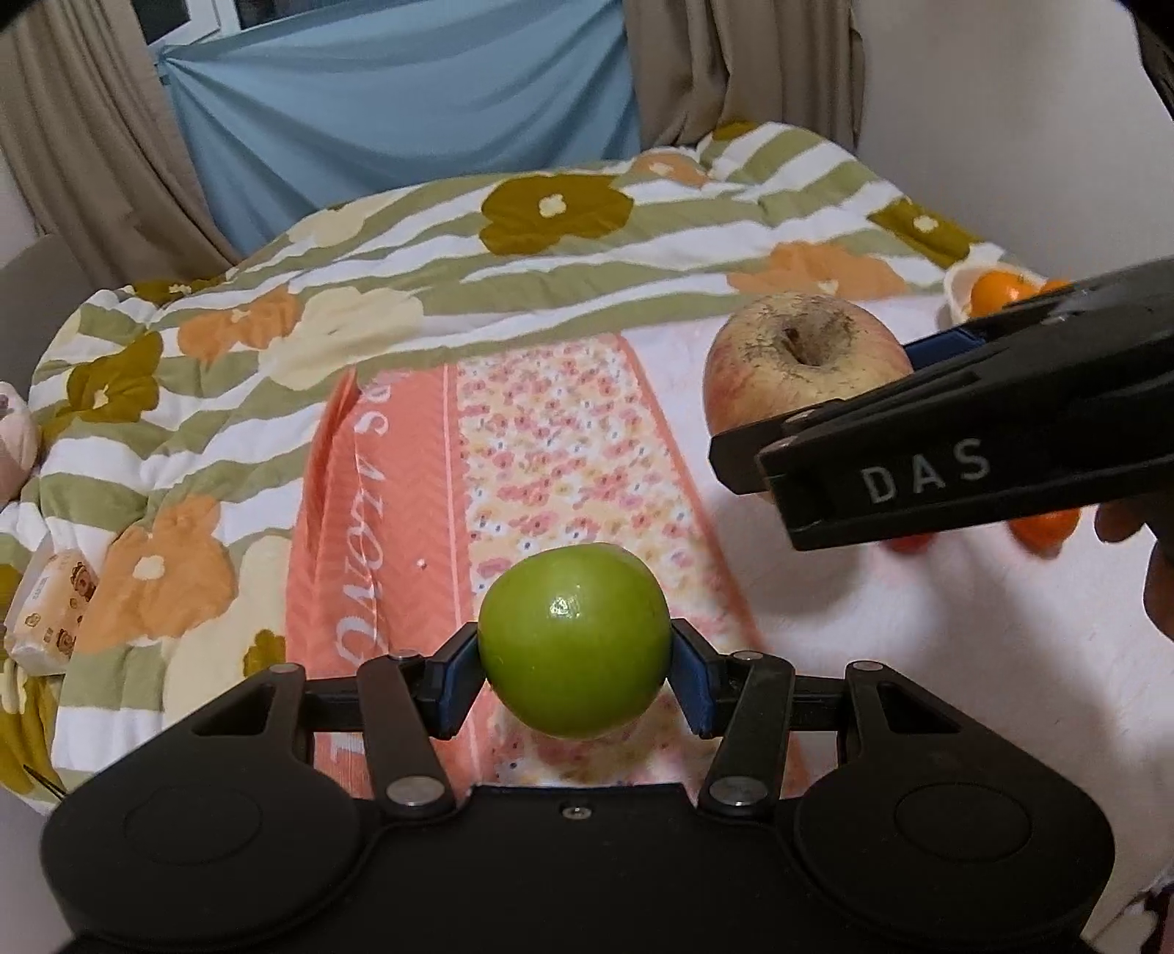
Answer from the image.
**Question:** If the pale apple @ x=789, y=352 were dragged vertically to the bottom of the photo, would the bottom-right quarter contain it?
1. no
2. yes
**Answer:** 2. yes

**Question:** If the camera panned right, would the pale apple @ x=789, y=352's distance from the centre of the view grow?
1. no
2. yes
**Answer:** 1. no

